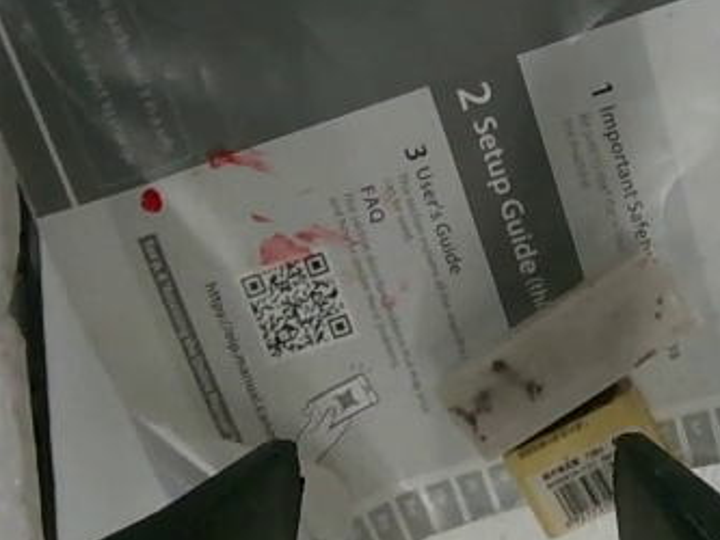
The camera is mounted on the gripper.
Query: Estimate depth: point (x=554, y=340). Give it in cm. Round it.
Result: 18 centimeters
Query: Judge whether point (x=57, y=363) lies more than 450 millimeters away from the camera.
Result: No
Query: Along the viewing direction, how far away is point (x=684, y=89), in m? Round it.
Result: 0.17 meters
